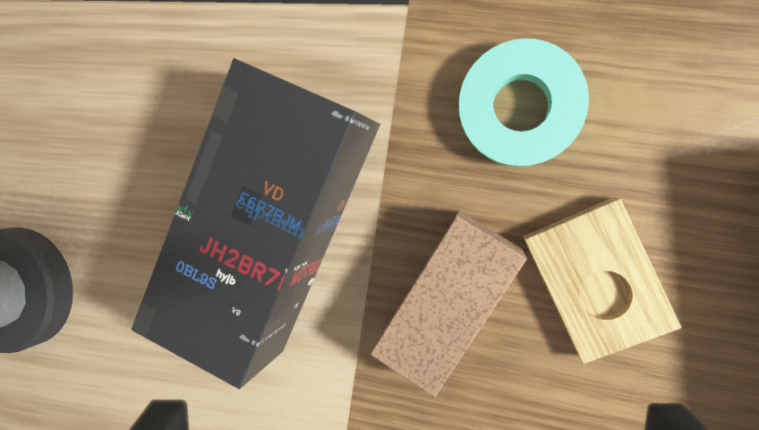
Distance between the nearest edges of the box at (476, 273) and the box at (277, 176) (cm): 6 cm
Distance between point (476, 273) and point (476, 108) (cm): 9 cm
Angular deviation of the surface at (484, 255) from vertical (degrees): 90 deg
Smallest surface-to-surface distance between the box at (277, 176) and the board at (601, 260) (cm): 11 cm
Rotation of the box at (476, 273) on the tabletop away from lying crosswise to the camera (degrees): 59 deg
